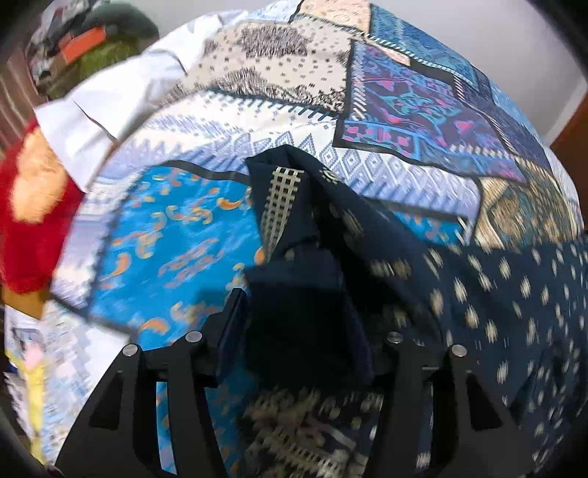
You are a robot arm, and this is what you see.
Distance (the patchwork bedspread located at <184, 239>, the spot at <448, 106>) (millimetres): 355
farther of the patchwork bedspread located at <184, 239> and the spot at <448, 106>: spot at <448, 106>
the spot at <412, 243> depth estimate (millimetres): 99
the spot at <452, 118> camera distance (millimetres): 196
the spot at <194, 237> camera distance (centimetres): 13
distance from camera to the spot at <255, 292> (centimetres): 11
